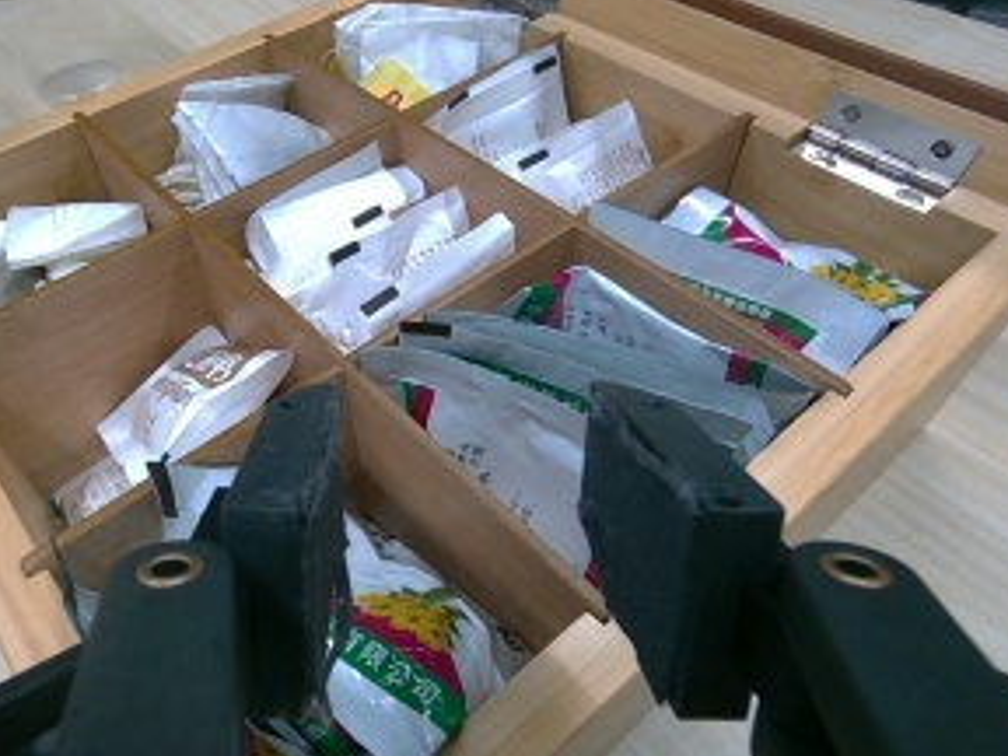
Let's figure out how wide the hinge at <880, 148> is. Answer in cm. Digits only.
1.9
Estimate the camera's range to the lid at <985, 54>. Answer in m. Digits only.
0.366
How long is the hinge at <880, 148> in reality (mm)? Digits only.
36
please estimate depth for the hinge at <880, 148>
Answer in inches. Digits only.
7.8
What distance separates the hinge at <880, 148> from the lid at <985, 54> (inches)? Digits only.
9.9
